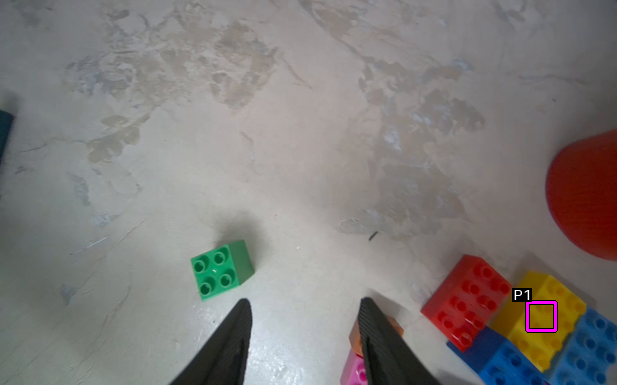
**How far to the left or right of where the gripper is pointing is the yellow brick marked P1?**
Something like 18 cm to the right.

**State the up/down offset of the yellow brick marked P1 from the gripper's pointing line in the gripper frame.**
Moving 7 cm down aligns it.

